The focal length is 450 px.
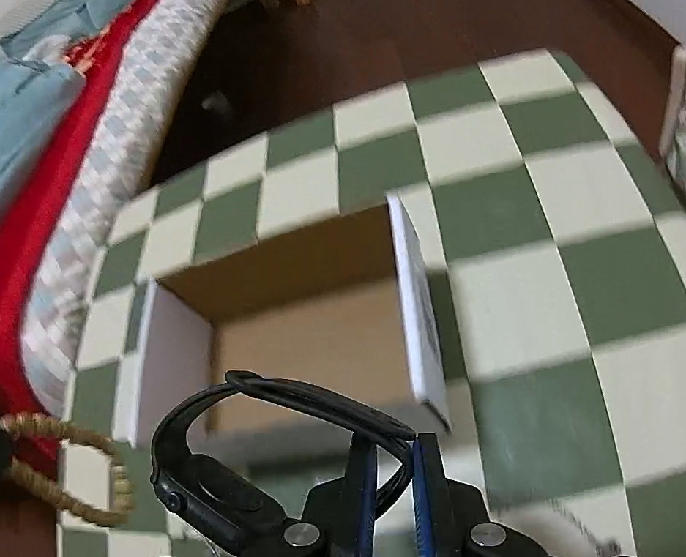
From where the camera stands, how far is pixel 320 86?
1344 millimetres

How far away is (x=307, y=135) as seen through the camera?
1.443 ft

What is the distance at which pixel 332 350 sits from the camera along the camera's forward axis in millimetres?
299

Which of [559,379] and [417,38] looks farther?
[417,38]

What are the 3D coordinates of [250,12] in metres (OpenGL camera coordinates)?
(-0.508, 1.378, -2.015)

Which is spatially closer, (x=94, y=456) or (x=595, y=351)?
(x=595, y=351)

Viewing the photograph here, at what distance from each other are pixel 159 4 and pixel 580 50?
1220 millimetres

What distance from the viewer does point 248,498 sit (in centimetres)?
11.6

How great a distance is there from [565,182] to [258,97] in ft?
4.48

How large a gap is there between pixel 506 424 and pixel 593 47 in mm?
1257

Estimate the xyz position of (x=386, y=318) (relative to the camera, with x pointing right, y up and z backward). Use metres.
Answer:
(0.028, -0.026, -0.295)

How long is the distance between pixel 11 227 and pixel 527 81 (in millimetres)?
739

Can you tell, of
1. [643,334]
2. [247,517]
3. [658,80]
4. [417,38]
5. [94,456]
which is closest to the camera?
[247,517]

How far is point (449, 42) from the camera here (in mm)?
1241

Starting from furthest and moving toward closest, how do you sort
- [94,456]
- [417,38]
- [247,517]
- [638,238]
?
[417,38]
[94,456]
[638,238]
[247,517]

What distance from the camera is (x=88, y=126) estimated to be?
68.9 centimetres

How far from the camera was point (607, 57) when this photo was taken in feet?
3.23

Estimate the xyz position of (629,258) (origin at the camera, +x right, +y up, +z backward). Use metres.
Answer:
(0.183, 0.017, -0.249)

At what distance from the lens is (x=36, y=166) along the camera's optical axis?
0.68m

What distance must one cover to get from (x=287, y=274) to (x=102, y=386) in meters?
0.23

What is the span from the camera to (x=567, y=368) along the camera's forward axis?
232 millimetres

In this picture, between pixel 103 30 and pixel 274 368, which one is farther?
pixel 103 30

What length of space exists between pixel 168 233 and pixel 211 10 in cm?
99.7
